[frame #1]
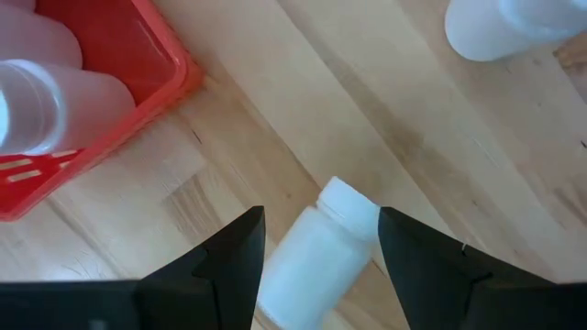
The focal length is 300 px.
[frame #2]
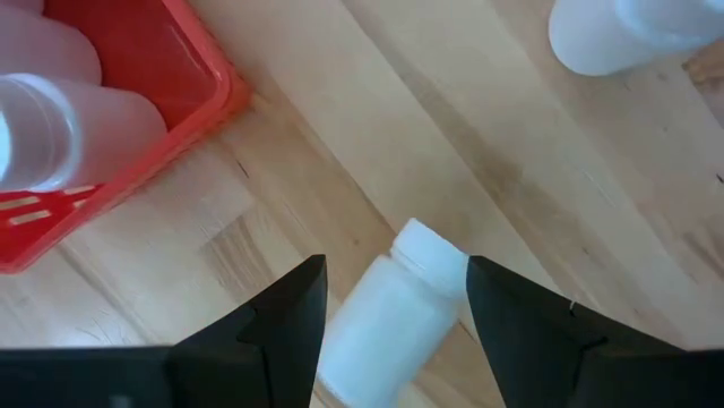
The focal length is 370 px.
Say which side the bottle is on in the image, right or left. left
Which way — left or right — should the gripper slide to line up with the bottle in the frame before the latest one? left
